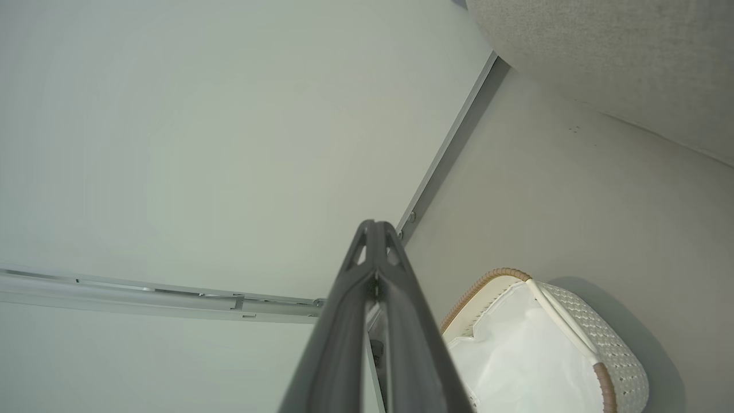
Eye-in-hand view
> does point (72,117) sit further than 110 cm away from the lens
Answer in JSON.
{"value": false}
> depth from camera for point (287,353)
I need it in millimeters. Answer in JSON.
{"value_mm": 765}
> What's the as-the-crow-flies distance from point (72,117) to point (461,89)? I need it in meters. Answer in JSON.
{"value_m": 0.833}
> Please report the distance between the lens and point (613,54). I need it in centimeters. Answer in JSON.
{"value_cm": 19.1}
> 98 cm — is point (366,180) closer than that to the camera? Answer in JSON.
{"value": true}
